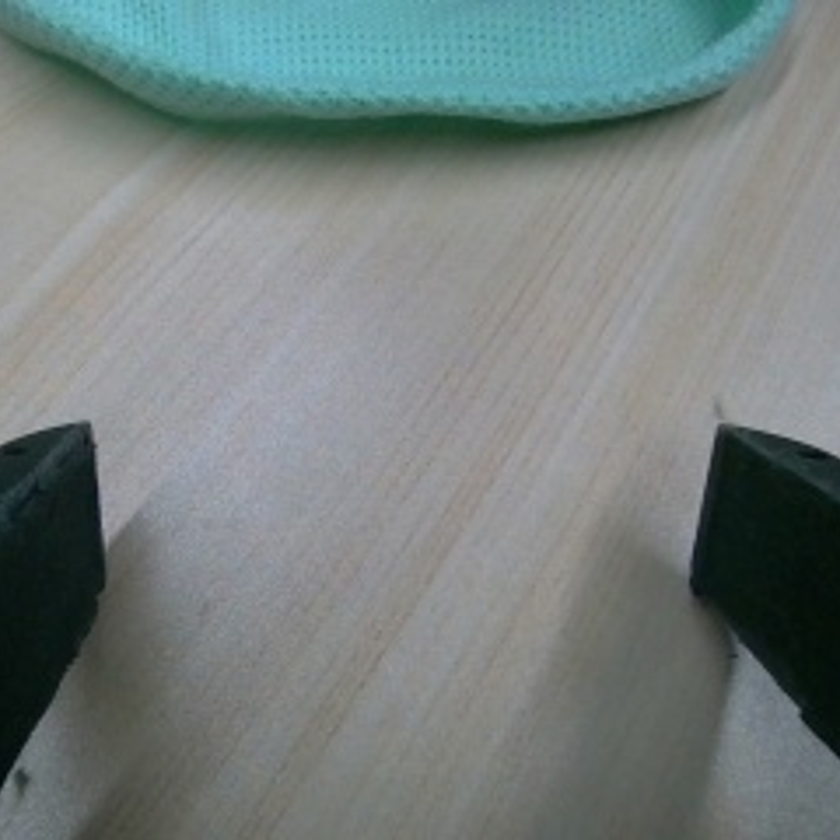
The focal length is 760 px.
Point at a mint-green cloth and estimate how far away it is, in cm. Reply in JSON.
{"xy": [498, 61], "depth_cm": 14.7}
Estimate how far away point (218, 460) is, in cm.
11.0
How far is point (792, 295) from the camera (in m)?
0.125
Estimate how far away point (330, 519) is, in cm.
10.6
